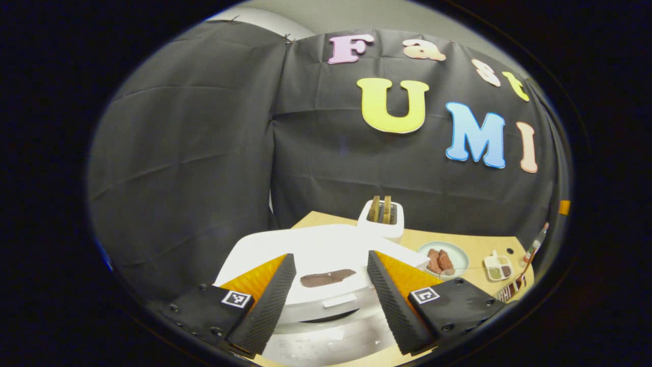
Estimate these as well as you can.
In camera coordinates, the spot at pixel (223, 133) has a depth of 635 mm.
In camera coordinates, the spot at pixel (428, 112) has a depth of 580 mm.
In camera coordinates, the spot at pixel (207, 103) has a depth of 513 mm.
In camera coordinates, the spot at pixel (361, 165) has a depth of 777 mm.
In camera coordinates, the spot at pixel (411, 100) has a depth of 595 mm.
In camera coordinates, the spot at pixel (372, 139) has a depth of 723 mm.
